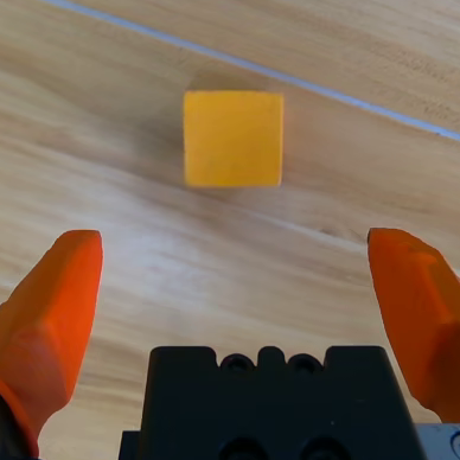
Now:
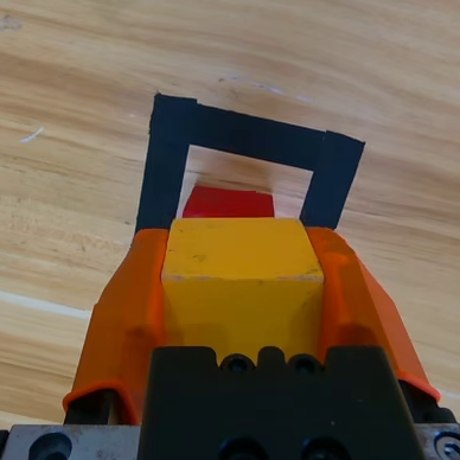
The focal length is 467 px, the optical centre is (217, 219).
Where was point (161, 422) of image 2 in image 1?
on the gripper
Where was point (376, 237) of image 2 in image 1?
[88, 403]
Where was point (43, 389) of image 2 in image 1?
out of view
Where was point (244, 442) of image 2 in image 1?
on the gripper
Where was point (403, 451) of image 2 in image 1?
on the gripper
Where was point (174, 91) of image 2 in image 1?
out of view
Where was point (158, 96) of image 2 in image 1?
out of view
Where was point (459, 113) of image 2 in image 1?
[147, 303]
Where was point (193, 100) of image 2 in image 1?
out of view
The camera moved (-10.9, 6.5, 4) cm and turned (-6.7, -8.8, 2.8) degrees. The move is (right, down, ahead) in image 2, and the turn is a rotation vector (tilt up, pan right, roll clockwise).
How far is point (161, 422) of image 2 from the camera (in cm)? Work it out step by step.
Same point in image 1: it moves with the camera, so can't triangulate
Estimated depth ≈ 6.8 cm
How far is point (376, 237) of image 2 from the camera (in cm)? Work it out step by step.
Same point in image 1: (88, 403)
Lens distortion: small
With the camera's turn undone = (88, 403) rotated by (6.7, 8.8, -2.8) degrees = (173, 342)
Parallax in x = 173 - 376 = -203 px
Pixels from centre = 173 - 217 = -44 px
Depth = (focal length × move right - pixels from centre × move ahead) / parallax = (467 × (-10.9) - (-44) × 4) / (-203) = (-5090.3 - (-176)) / (-203) = -4914.3 / (-203) = 24.2 cm
